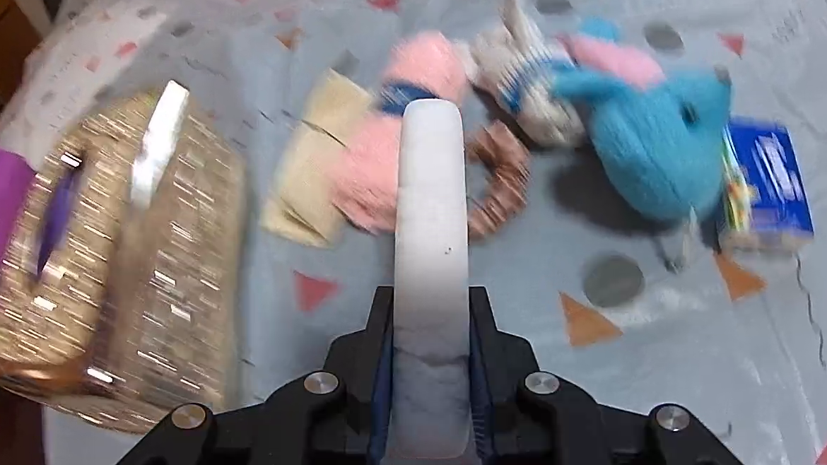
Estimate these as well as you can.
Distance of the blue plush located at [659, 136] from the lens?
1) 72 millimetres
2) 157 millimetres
2) 157 millimetres

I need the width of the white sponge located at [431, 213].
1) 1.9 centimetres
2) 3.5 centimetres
1) 1.9 centimetres

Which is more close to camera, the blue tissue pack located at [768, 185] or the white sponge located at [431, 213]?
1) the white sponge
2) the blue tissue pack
1) the white sponge

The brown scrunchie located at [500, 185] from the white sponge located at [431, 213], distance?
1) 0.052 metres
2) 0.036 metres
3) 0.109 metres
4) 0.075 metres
3) 0.109 metres

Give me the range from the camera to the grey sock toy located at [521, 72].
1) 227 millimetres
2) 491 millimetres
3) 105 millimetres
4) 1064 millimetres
1) 227 millimetres

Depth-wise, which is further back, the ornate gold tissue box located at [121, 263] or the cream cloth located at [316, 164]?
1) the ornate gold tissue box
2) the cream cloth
2) the cream cloth

